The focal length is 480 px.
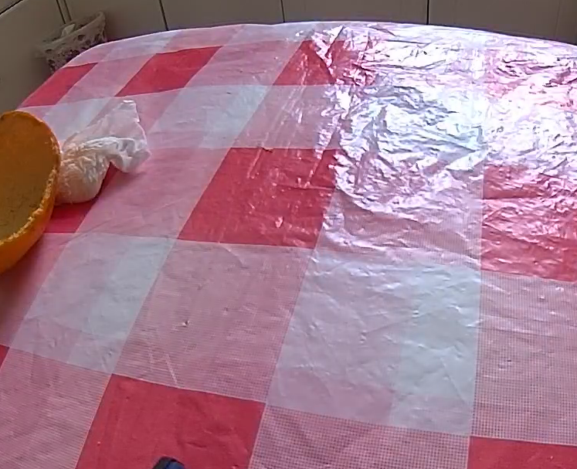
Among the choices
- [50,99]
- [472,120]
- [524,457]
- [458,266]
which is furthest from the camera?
[50,99]

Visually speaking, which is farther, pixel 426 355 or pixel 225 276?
pixel 225 276

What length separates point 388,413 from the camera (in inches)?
4.56

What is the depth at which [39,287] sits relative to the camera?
17.8cm

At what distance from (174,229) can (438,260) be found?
0.327ft

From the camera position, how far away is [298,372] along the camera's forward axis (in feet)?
0.426

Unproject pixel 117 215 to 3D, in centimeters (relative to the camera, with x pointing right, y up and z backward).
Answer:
(-7.5, 1.1, -19.8)

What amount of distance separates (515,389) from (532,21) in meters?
1.129

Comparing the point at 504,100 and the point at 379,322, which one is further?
the point at 504,100

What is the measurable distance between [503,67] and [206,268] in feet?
0.645

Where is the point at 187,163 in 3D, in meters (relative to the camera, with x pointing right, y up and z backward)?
(-0.047, 0.033, -0.214)

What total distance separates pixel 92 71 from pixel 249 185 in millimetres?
225

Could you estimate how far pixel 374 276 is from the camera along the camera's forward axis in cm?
14.9

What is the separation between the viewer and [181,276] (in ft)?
0.541

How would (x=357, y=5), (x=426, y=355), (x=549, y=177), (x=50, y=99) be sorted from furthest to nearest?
(x=357, y=5)
(x=50, y=99)
(x=549, y=177)
(x=426, y=355)

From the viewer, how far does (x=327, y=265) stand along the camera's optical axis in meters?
0.156

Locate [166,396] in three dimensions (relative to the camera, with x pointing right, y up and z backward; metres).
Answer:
(-0.038, -0.046, -0.132)

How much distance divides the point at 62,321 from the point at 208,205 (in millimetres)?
72

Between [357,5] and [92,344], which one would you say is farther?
[357,5]

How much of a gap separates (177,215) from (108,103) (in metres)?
0.140

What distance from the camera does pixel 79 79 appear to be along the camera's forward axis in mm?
328

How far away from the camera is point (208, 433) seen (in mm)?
122

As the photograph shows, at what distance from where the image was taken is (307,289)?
0.150 meters
